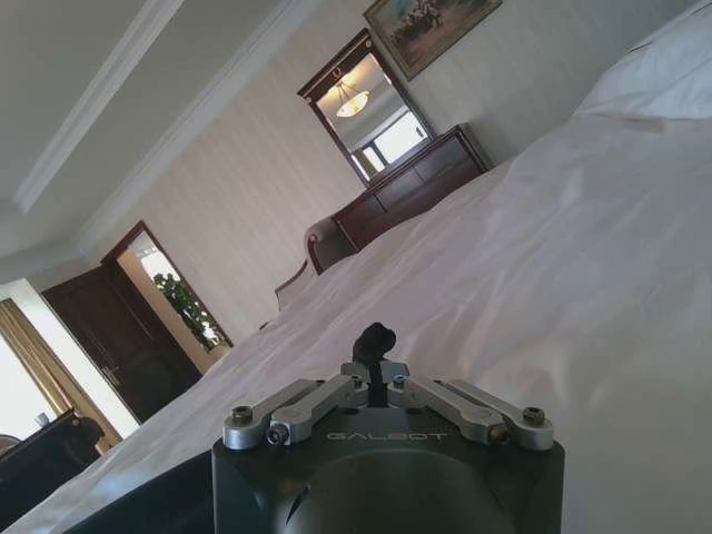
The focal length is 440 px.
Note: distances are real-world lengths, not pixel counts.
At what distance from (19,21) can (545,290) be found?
2.975 metres

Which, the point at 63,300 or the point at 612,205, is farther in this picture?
the point at 63,300

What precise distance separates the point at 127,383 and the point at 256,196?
2403 millimetres

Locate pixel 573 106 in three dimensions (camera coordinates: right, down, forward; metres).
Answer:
(1.536, -1.141, 2.961)

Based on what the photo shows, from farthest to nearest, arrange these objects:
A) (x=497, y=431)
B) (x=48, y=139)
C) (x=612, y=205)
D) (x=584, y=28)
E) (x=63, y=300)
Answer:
(x=63, y=300), (x=48, y=139), (x=584, y=28), (x=612, y=205), (x=497, y=431)

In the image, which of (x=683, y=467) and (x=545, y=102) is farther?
(x=545, y=102)

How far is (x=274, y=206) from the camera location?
402.6 centimetres

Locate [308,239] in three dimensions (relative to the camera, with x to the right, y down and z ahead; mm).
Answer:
(-301, -235, 3187)

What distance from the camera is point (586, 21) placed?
9.187 feet

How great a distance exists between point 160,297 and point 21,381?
1.568m

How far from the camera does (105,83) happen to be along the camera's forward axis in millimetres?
2983

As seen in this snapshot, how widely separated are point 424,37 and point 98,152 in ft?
9.023

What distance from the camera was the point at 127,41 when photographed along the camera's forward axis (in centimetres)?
280.4

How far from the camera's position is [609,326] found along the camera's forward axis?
223 mm

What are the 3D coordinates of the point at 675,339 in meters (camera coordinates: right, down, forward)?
(0.141, 0.029, 0.186)

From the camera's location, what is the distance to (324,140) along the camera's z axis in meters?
3.660

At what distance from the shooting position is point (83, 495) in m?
0.679

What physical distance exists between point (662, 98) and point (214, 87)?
3806mm

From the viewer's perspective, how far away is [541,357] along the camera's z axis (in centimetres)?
24.3

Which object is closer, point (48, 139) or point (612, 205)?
point (612, 205)

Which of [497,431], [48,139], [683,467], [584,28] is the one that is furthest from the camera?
[48,139]

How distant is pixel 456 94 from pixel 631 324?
3.350m

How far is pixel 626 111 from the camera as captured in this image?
766 mm
